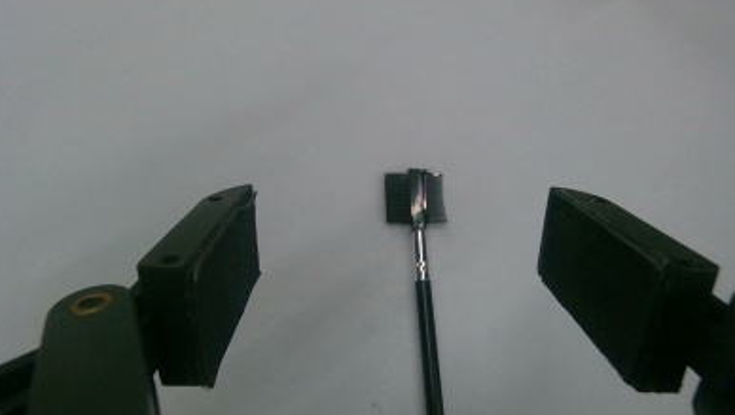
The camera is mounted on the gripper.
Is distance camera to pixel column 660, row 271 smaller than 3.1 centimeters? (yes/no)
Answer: No
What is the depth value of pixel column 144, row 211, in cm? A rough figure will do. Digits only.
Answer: 16
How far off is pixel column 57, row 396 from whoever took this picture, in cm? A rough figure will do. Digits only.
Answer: 5
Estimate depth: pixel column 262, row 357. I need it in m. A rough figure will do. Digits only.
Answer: 0.15
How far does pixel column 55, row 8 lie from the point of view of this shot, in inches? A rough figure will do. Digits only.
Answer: 8
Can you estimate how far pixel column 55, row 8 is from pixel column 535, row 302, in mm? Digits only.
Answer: 267
